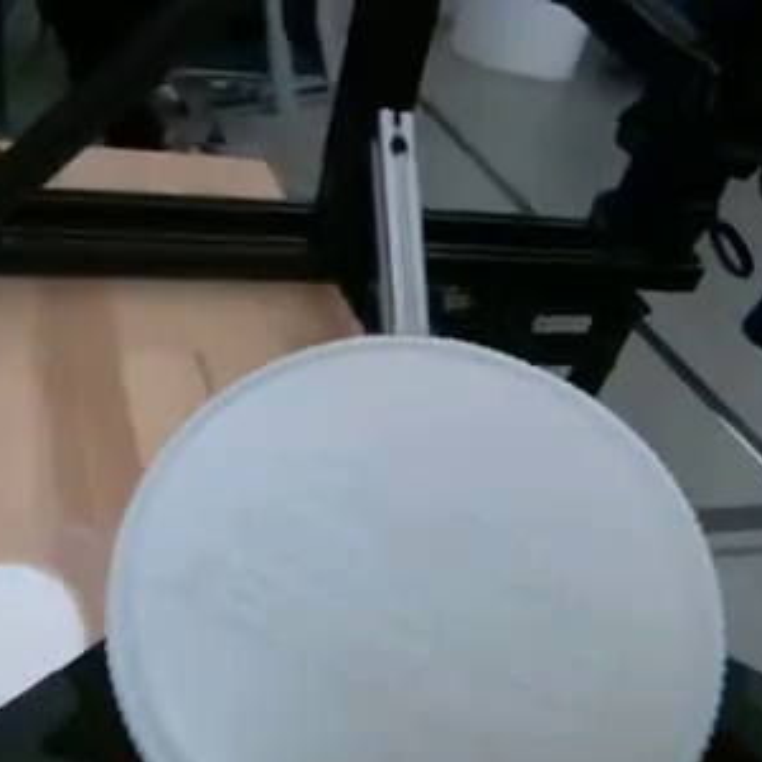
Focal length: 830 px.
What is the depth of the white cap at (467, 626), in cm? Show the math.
Physical size ≈ 4.7 cm
Endpoints: (110, 626), (722, 626)
Size in the image = 722 - 110 = 612 px
Distance = focal length · physical size / size in the image = 830 · 4.7 / 612 = 6.4 cm
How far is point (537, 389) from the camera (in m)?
0.071
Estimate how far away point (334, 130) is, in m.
0.467
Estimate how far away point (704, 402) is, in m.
2.213
